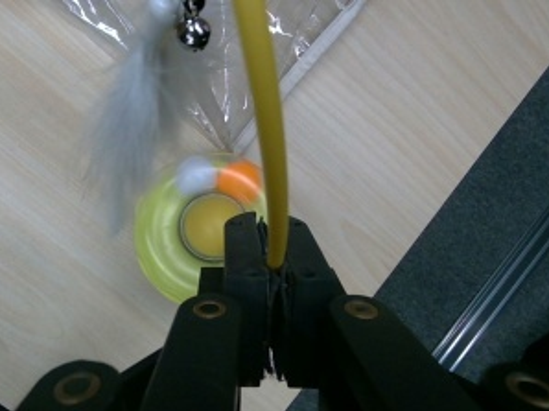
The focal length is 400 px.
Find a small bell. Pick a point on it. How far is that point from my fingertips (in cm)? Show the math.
Where the fingertips would meet: at (259, 244), depth ≈ 11.2 cm
Small bell: at (194, 32), depth ≈ 26.6 cm
Forward = object depth - fingertip depth = 26.6 - 11.2 = 15.4 cm
Right of the fingertips ≈ -3.1 cm
Down from the fingertips ≈ -13.2 cm
Straight-line distance = √(forward² + right² + down²) = √(15.4² + (-3.1)² + (-13.2)²) = 20.5 cm
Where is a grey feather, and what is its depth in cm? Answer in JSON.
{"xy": [124, 118], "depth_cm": 27.9}
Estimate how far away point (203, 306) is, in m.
0.075
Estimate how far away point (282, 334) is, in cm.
8.2
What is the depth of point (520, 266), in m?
1.073
